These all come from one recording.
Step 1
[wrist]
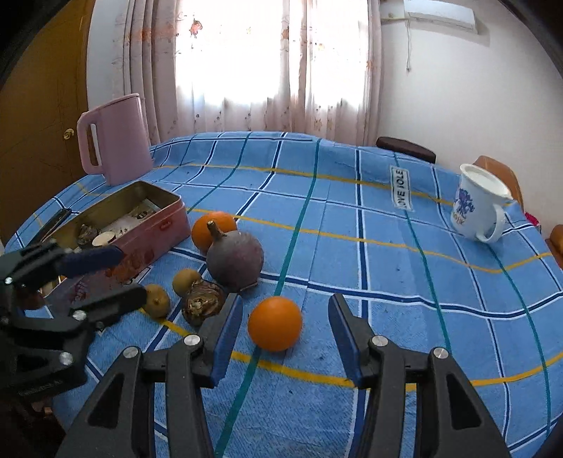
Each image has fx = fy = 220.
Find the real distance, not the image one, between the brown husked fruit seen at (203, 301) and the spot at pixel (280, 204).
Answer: 18.8cm
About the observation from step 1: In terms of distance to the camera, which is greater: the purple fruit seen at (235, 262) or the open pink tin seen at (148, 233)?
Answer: the open pink tin
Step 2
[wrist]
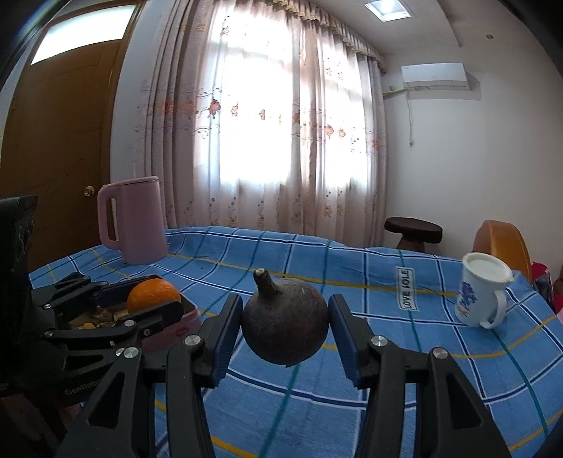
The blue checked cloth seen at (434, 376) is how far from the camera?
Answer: 5.0cm
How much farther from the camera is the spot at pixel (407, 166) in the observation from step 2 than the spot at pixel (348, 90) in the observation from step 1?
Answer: 48.8cm
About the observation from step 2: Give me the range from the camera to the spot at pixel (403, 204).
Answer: 218.5cm
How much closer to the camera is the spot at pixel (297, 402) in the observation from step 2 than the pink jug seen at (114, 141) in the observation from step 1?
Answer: 18.0cm
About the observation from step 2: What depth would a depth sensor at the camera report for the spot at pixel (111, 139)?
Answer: 78.1cm
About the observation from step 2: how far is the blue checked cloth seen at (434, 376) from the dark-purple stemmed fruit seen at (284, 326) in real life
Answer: 6.8cm
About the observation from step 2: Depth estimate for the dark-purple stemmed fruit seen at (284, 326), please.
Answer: 9.4cm
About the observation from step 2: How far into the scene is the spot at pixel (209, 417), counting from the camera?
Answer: 13.8cm
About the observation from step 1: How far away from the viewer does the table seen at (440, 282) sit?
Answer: 17.9cm
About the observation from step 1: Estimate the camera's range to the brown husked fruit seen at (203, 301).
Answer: 14.1cm
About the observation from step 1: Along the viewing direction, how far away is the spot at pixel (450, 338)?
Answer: 12.8cm
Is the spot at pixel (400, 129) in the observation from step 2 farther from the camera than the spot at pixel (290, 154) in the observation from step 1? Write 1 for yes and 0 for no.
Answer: 1
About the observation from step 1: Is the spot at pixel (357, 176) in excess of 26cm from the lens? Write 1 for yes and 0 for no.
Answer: 1
